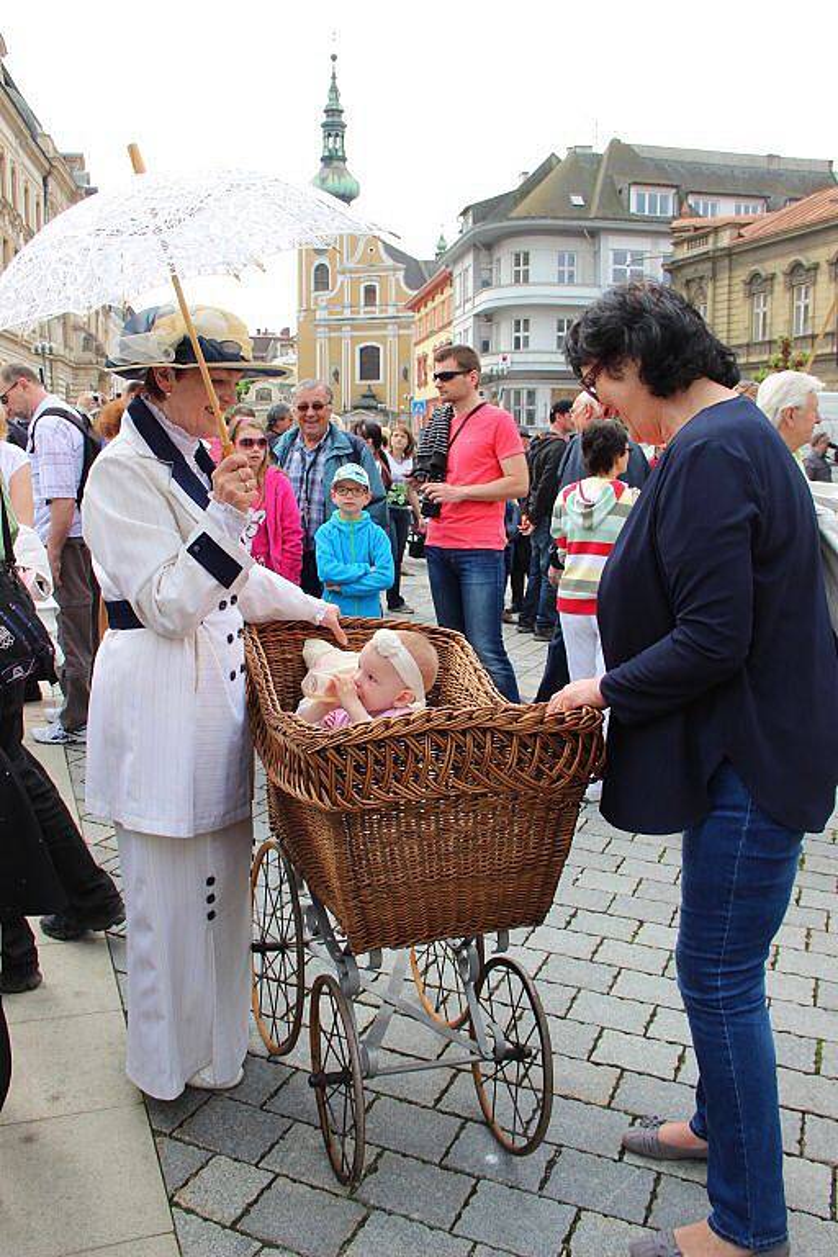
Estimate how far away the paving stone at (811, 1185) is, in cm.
289.5
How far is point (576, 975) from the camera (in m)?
4.051
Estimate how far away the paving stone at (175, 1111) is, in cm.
327.7
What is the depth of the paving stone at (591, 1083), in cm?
338.7
